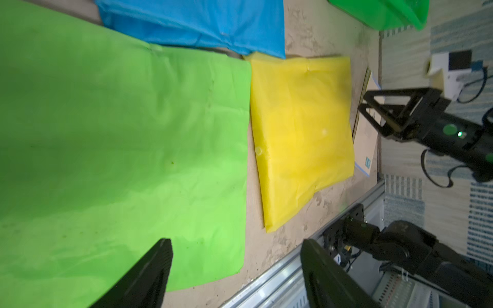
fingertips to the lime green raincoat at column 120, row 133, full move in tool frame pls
The TCP reaches the lime green raincoat at column 120, row 133 after a tool-frame translation of 10.2 centimeters to the left, 3.5 centimeters up and 7.2 centimeters forward.
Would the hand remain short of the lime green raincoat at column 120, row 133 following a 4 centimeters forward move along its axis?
yes
